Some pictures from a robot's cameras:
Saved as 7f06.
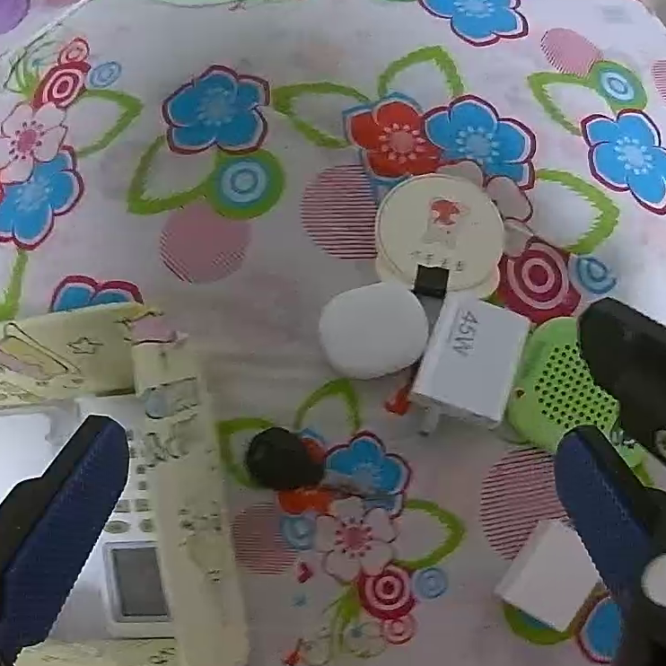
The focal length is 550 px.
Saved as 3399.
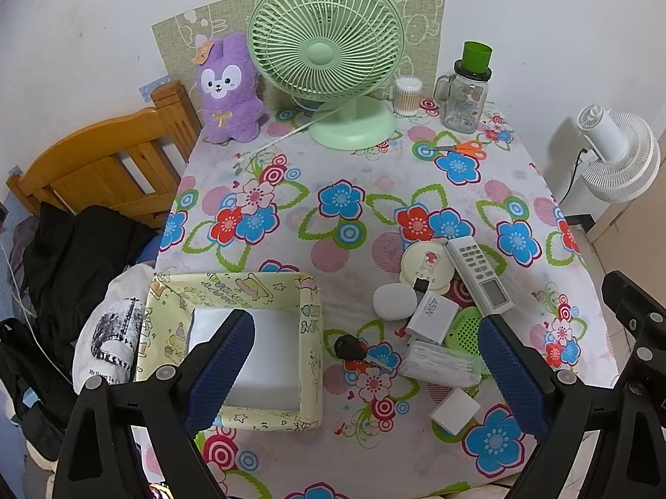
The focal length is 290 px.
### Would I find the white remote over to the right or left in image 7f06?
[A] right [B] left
[B]

